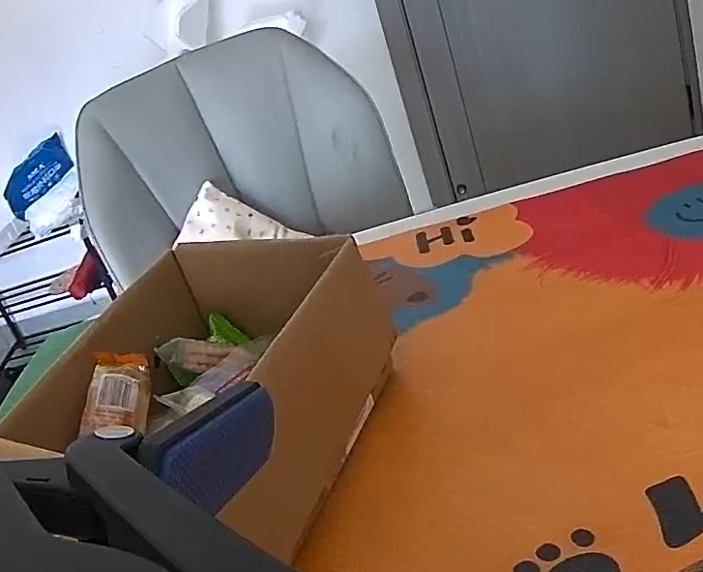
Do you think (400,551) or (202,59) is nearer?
(400,551)

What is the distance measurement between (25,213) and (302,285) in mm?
1908

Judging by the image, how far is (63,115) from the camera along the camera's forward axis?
6.904 feet

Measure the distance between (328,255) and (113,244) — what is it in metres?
0.588

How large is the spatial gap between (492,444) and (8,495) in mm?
344

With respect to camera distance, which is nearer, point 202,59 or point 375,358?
point 375,358

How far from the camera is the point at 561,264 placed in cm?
52.6

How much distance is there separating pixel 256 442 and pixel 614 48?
6.780ft

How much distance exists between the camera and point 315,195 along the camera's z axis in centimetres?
112.0

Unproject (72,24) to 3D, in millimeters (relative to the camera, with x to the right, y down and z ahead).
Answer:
(-871, -745, 1963)

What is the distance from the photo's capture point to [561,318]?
0.469 meters

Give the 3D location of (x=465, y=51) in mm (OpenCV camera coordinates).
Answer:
(311, -659, 1947)

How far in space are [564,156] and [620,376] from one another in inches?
71.35

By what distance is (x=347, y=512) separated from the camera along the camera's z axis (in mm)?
387

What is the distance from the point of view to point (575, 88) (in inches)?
78.12

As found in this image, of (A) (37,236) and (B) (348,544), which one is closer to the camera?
(B) (348,544)

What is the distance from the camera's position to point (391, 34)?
192.9 centimetres

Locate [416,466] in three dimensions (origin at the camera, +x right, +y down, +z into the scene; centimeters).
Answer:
(3.4, 10.2, 39.9)

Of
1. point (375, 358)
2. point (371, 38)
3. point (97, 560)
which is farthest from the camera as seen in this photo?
point (371, 38)

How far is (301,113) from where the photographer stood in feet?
3.561

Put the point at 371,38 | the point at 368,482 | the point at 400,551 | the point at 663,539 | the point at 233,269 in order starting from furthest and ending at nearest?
1. the point at 371,38
2. the point at 233,269
3. the point at 368,482
4. the point at 400,551
5. the point at 663,539

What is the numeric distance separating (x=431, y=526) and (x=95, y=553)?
0.313 metres

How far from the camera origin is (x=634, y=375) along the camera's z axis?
15.58 inches
